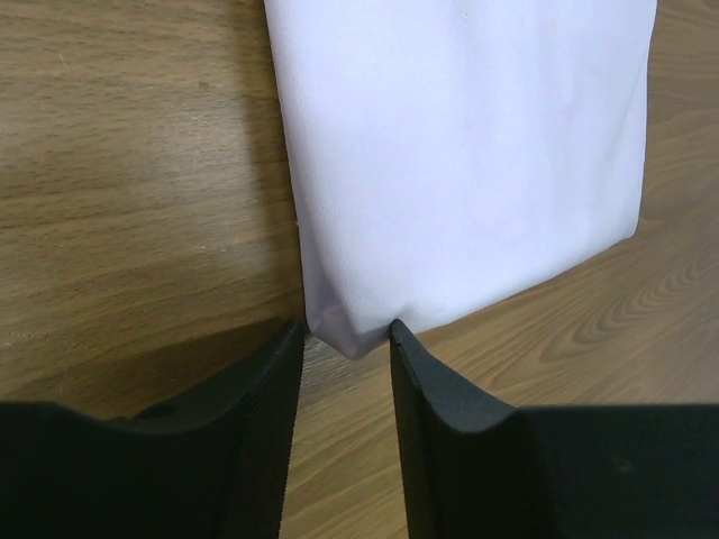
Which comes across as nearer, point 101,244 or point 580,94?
point 101,244

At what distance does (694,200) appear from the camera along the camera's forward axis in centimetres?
36.2

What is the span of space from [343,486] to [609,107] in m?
0.21

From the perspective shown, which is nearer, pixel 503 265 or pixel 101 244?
pixel 101 244

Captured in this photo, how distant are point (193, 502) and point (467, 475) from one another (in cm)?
3.8

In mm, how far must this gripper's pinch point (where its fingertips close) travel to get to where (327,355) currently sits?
20

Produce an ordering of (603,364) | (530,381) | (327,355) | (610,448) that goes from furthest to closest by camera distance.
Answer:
(603,364)
(530,381)
(327,355)
(610,448)

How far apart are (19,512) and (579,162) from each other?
221 millimetres

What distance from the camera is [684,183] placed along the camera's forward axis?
0.34m

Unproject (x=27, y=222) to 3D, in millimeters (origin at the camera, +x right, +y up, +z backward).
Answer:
(-82, 13, -106)

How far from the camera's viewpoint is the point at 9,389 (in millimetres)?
108

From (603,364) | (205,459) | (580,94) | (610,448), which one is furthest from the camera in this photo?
(603,364)

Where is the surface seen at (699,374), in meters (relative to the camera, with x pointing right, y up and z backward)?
(0.330, -0.098, -0.426)

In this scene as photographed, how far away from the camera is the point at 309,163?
0.428 feet

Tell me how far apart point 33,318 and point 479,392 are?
109mm

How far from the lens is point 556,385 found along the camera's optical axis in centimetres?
26.6

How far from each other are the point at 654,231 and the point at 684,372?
0.548 ft

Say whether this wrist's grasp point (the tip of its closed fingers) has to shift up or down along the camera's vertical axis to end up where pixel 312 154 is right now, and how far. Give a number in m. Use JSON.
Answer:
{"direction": "up", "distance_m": 0.054}

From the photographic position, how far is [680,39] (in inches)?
12.03

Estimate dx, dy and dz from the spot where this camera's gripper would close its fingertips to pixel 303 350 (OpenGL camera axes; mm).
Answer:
(-14, -8, -7)

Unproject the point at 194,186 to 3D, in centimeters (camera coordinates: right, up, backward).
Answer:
(-4.9, 2.6, -12.8)

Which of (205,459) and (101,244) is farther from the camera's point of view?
(101,244)

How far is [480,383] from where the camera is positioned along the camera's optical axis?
0.22m

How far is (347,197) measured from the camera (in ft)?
0.45

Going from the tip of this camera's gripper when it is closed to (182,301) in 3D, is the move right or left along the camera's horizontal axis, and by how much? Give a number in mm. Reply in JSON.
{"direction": "left", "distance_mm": 47}

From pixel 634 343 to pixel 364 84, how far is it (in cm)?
29.8

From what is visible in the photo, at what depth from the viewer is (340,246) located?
13.7cm
